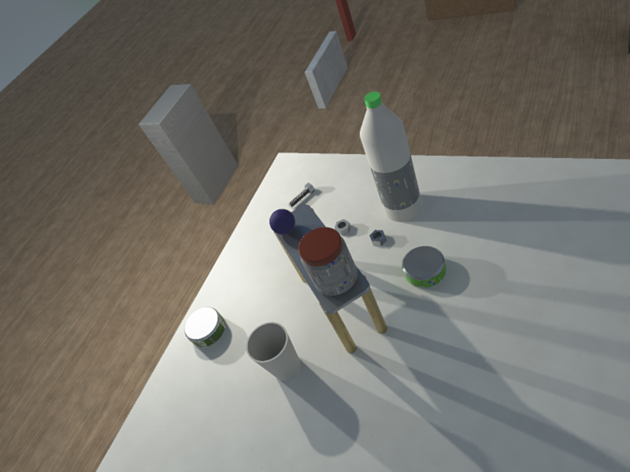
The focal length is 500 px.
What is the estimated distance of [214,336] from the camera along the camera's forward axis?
107.1 cm

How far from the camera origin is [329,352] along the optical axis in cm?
98.1

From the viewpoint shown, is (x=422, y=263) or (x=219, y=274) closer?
(x=422, y=263)

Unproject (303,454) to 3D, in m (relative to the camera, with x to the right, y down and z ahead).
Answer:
(-0.020, 0.379, 0.871)

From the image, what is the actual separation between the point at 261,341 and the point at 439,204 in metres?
0.498

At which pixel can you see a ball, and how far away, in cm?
[282, 221], 94.4 cm

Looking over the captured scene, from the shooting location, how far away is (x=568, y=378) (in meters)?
0.813

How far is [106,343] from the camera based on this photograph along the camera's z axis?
2325 millimetres

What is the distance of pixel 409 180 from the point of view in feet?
3.465

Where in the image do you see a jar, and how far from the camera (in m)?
(327,261), 0.782 m

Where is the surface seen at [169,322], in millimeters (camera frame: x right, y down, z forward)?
(-659, 395, 2281)

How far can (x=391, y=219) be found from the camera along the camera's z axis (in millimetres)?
1146

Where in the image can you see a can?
[424, 267]

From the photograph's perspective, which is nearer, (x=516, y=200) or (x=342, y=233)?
(x=516, y=200)

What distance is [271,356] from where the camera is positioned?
98.9 cm

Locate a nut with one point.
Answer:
(342, 224)

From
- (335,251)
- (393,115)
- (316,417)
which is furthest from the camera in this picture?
(393,115)

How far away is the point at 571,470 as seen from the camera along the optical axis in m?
0.732

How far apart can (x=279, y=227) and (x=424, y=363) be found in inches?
14.27

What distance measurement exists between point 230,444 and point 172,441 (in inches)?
4.91

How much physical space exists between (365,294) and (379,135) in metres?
0.310
